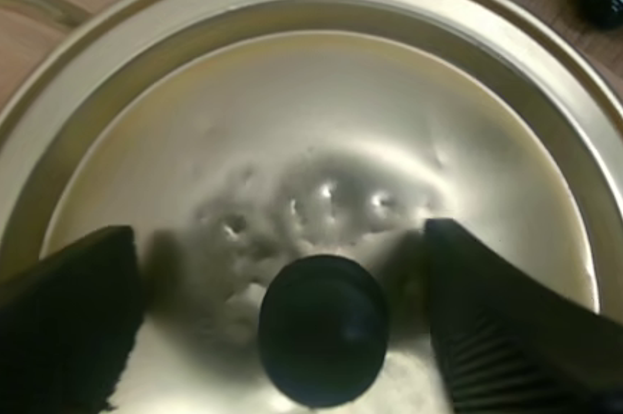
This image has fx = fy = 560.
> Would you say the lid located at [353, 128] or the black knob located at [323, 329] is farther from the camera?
lid
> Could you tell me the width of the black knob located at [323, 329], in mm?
24
